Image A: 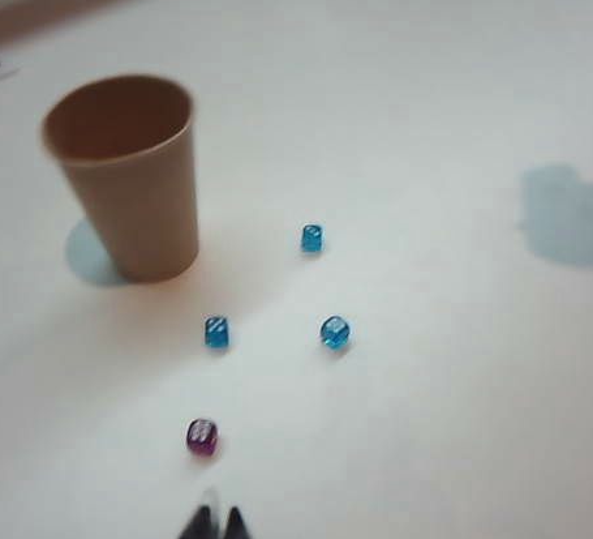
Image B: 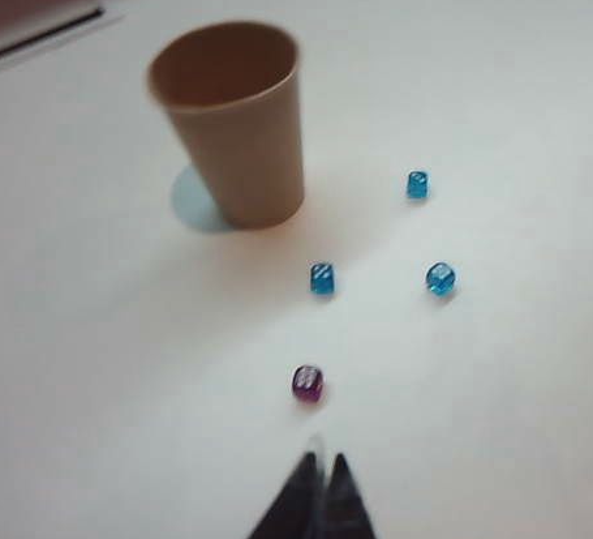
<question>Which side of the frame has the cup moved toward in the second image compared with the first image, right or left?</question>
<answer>right</answer>
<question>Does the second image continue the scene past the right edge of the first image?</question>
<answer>no</answer>
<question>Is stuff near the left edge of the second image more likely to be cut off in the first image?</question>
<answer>yes</answer>
